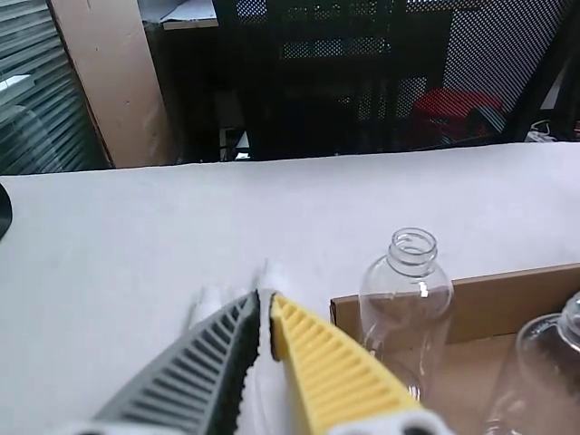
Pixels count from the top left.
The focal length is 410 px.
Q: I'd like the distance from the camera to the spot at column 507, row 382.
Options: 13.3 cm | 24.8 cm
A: 24.8 cm
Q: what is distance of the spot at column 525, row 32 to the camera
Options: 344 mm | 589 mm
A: 589 mm
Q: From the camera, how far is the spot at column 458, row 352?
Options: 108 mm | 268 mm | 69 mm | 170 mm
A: 268 mm
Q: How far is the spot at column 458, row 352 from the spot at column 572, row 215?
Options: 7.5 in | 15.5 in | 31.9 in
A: 7.5 in
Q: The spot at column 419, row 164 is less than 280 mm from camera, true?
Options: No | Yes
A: No
